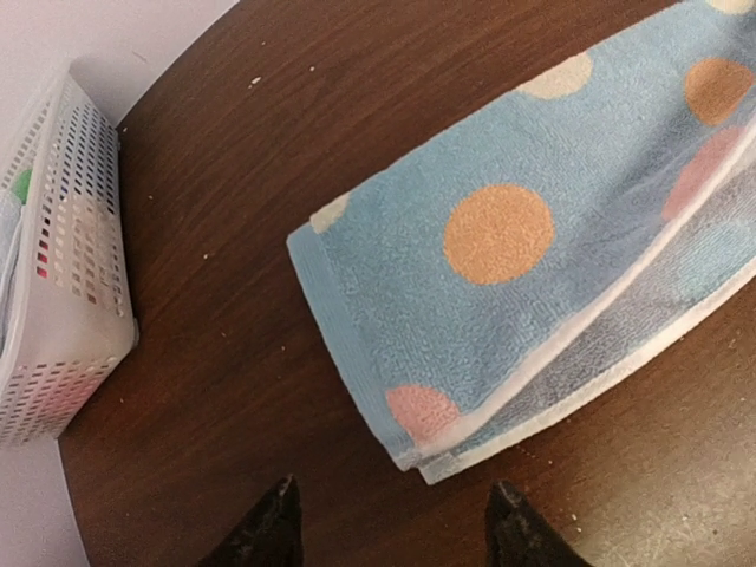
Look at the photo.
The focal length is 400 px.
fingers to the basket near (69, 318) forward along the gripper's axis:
92 mm
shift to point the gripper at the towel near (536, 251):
55 mm to the right / 43 mm up
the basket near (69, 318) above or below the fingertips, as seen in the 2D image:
Above
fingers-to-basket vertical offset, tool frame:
1 mm up
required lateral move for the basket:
Left
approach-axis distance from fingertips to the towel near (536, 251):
76 mm
